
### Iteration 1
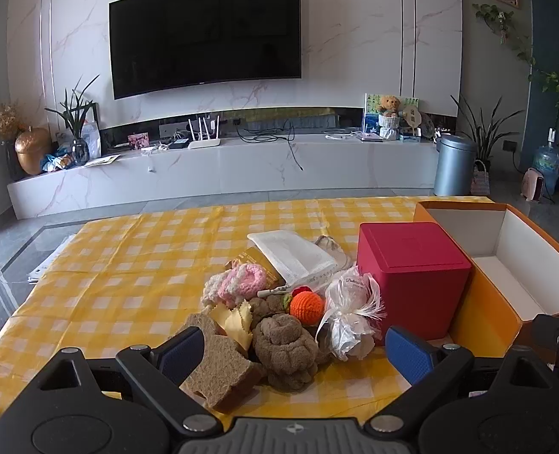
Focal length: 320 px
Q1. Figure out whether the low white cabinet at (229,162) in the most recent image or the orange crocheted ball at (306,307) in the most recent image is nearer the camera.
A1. the orange crocheted ball

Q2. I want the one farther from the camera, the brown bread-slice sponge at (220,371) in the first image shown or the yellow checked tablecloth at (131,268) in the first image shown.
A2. the yellow checked tablecloth


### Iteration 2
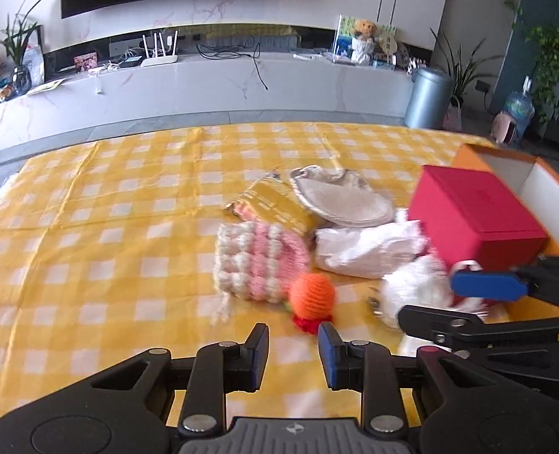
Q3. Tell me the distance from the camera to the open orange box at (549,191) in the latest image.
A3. ~0.404 metres

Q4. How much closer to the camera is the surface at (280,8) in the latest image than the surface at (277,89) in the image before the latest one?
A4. 0.367 metres

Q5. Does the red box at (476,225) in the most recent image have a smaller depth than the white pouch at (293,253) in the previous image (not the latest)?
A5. yes

